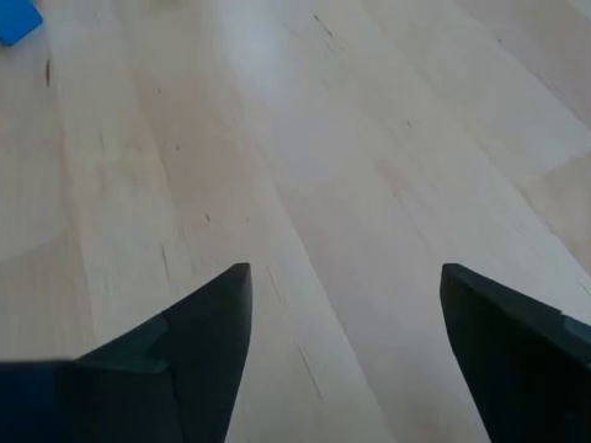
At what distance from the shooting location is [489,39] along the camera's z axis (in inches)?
8.24

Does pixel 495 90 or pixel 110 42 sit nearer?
pixel 495 90

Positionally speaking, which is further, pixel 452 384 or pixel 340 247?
pixel 340 247

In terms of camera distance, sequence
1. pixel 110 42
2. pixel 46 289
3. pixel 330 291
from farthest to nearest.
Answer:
pixel 110 42 > pixel 46 289 > pixel 330 291

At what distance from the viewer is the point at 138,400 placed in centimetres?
4.9

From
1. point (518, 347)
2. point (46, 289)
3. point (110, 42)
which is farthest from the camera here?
point (110, 42)

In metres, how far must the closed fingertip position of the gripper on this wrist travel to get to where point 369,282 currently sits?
0.052

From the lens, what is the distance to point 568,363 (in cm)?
6.1

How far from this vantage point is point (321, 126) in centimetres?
19.9

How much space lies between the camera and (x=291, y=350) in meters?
0.151

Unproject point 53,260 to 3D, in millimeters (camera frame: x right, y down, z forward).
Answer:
(-111, 18, 186)

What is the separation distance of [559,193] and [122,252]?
191 mm

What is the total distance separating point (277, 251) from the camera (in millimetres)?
171

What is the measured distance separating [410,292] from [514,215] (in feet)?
0.180

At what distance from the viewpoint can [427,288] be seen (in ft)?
0.504

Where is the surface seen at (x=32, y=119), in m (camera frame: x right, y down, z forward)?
(-0.151, -0.058, 0.233)

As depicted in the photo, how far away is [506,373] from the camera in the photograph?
7.6cm

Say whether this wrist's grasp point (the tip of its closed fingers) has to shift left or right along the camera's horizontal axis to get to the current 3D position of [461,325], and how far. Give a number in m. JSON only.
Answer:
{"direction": "right", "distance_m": 0.025}

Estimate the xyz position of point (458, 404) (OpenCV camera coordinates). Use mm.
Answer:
(56, 62, 134)

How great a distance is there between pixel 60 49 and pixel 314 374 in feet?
0.844

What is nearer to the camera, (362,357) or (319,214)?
(362,357)

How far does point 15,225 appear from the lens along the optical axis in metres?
0.199

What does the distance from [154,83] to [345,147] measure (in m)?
0.121

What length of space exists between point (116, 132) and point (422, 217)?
165 mm

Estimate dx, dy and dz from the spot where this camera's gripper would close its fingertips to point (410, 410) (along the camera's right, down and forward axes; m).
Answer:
(0.025, 0.046, 0.027)

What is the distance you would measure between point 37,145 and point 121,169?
2.28 inches

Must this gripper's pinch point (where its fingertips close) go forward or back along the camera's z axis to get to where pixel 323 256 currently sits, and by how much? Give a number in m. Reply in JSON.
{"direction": "forward", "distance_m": 0.058}
